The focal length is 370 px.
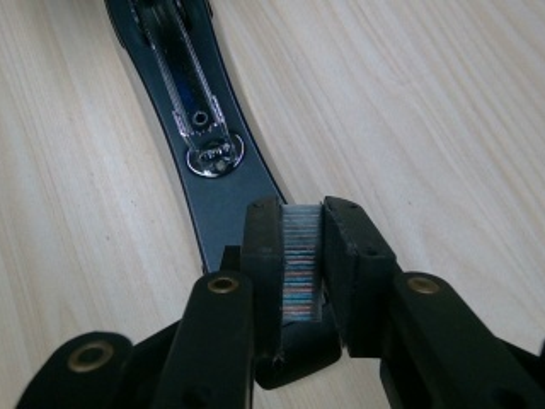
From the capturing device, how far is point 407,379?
0.063 meters

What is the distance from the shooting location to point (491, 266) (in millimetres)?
179

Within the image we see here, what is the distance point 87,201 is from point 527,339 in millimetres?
223

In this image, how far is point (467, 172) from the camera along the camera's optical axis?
18.9 cm

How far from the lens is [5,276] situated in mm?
182

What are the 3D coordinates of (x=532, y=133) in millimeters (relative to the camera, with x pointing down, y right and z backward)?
(-37, 135, -192)

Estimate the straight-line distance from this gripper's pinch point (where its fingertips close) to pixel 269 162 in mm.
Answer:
85

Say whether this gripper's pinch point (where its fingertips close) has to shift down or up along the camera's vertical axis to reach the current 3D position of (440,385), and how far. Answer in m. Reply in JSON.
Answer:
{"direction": "down", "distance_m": 0.018}

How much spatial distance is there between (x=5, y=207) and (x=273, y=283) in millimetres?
182

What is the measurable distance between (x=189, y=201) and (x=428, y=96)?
0.448 feet

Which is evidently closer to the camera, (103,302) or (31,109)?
(103,302)

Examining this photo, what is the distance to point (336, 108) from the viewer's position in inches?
7.77

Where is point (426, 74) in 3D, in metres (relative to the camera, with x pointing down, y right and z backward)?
(-0.071, 0.083, -0.200)

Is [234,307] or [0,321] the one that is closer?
[234,307]

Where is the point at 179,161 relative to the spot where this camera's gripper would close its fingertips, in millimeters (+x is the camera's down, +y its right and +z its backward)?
(-27, -52, -64)

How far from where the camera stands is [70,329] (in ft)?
0.579

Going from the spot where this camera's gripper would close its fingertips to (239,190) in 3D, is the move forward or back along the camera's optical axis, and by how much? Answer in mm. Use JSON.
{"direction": "forward", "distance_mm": 60}

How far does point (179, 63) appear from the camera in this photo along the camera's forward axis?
0.184 m

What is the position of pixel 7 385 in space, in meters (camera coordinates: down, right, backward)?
(0.085, -0.125, -0.172)

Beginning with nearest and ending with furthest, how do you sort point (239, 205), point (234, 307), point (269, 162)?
point (234, 307) → point (239, 205) → point (269, 162)

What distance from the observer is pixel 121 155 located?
0.194 m

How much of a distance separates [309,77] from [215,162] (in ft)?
0.241

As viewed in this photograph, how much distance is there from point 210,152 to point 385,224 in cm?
9.3

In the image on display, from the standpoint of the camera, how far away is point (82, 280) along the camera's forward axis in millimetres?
181

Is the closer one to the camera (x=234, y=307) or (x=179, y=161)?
(x=234, y=307)

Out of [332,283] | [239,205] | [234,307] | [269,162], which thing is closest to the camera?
[234,307]
